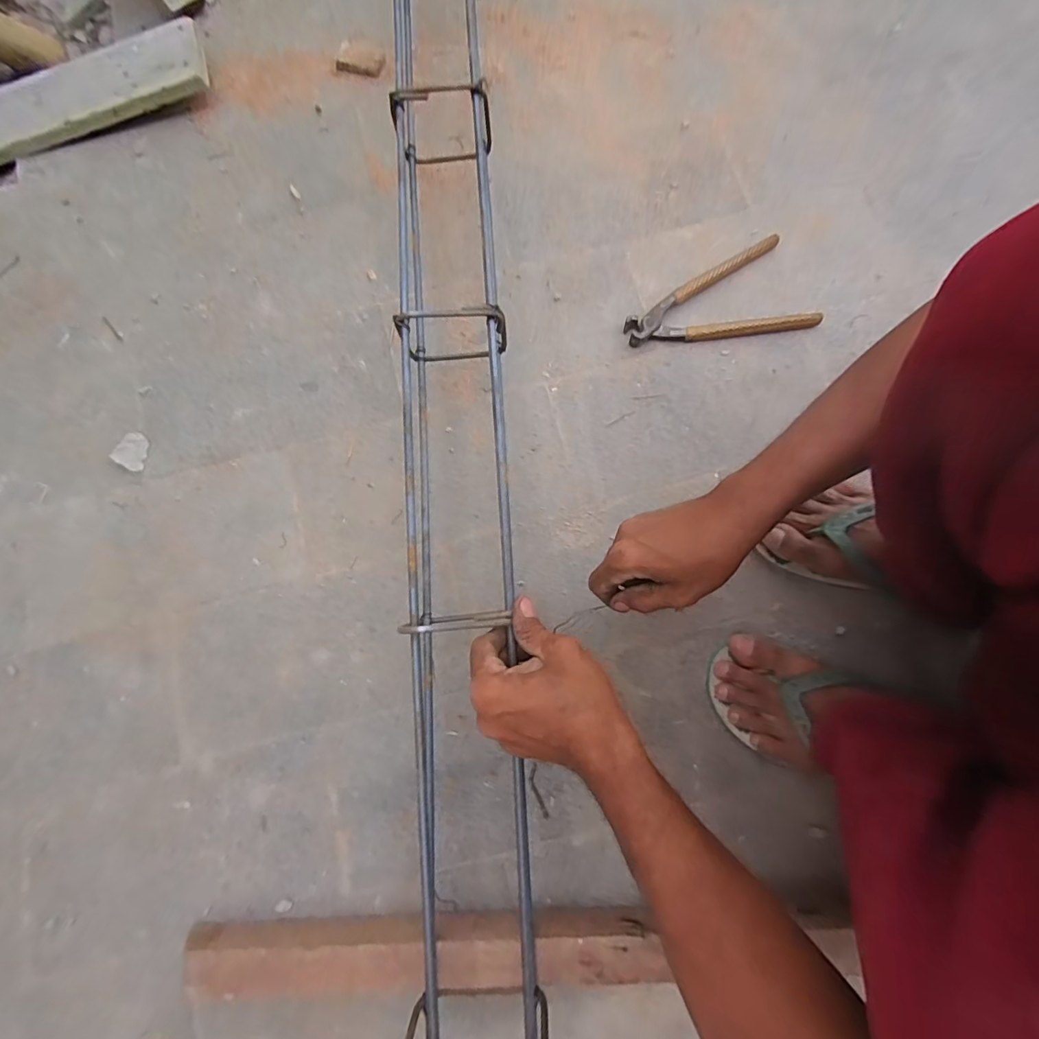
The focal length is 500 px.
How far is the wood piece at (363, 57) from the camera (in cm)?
66.9
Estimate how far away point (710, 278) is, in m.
0.562
